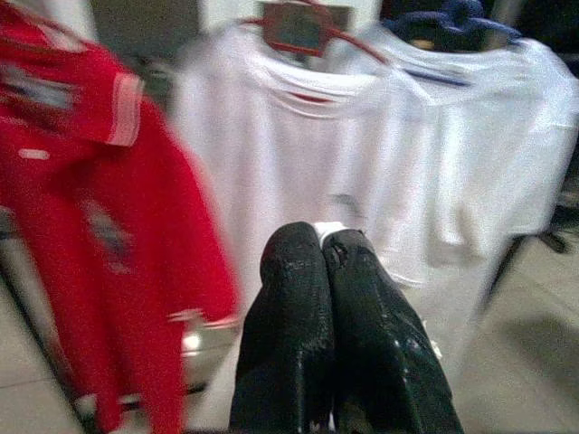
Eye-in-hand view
**Along the camera's viewing axis, how much farther is the surface at (212, 239) than the surface at (336, 270)?**
Approximately 31.7 centimeters.

**How far does the surface at (102, 246) lie from the point of view of this shot?**
It's roughly 45.5 centimeters from the lens.

**How far apart, point to point, are the surface at (402, 49) and the surface at (212, 239)?**
roughly 40.3 centimeters

**Under 20 centimeters from the camera, the surface at (398, 54)? Write 1 for yes and 0 for no.**
0

**I'm trying to tell which is farther from the camera, the surface at (374, 263) or the surface at (436, 136).**
I think the surface at (436, 136).

**Find the distance between the surface at (374, 263) and the surface at (102, 246).**
Straight line: 45.6 centimeters.

